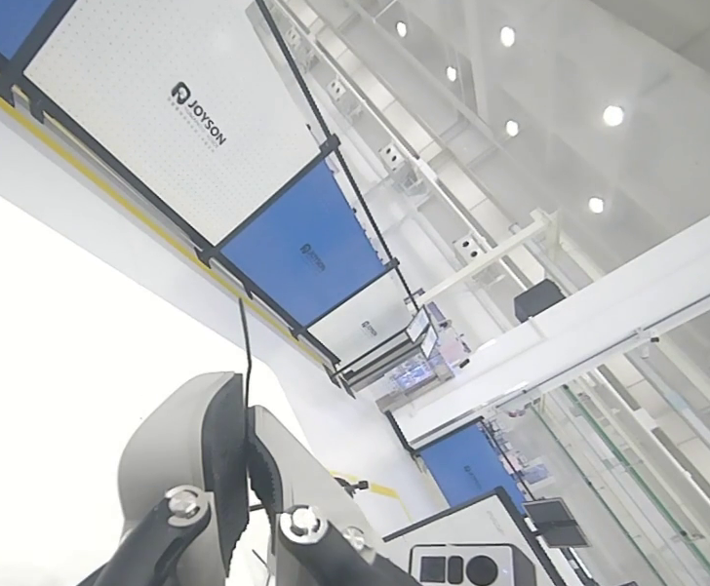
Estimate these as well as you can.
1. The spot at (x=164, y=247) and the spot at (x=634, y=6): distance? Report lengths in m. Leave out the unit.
3.54
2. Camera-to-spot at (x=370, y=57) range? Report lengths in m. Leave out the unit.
6.32
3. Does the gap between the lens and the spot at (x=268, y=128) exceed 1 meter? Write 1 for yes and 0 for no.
1
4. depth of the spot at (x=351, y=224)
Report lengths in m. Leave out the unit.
3.00
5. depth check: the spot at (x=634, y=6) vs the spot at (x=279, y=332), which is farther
spot at (x=634, y=6)
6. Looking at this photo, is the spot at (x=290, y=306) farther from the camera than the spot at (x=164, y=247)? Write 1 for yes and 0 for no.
1
